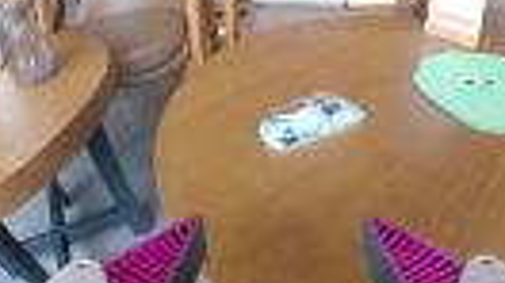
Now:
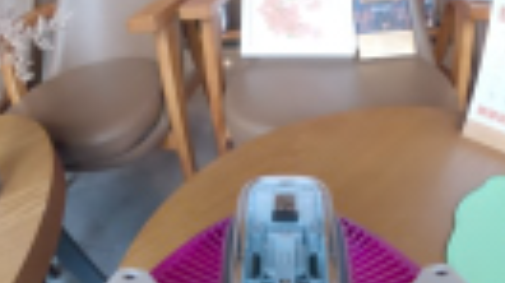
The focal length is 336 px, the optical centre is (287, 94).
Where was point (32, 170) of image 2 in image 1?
[88, 56]
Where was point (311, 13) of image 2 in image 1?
out of view
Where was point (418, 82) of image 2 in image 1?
[396, 19]
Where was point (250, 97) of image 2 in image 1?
[261, 26]
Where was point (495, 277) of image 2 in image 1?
[452, 96]
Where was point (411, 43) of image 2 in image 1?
out of view
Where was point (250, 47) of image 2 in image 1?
out of view
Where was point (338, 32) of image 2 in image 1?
out of view
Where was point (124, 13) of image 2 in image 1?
out of view
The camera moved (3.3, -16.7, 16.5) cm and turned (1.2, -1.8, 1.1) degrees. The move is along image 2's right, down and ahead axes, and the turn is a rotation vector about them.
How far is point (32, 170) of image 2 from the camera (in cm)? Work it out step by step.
Match in image 1: (88, 56)
Lens distortion: too large to triangulate
Estimated depth: about 38.1 cm
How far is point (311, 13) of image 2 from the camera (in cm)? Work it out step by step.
Match in image 1: out of view, so can't triangulate
Estimated depth: about 87.4 cm
